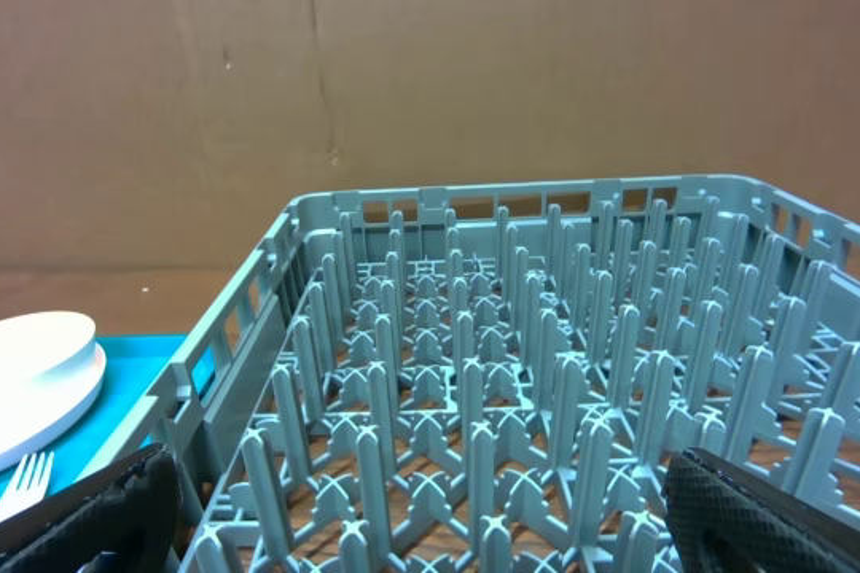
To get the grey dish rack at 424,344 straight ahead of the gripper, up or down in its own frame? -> Down
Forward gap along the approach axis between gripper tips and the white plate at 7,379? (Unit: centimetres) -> 23 centimetres
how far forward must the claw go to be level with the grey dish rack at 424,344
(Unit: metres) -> 0.30 metres
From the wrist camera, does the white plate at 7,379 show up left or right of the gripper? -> Left
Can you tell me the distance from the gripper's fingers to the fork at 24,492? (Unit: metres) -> 0.35 metres
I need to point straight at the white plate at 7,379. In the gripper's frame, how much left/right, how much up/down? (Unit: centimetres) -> 29 centimetres left / 14 centimetres down
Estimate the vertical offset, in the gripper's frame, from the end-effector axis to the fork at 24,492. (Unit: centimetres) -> 18 centimetres down
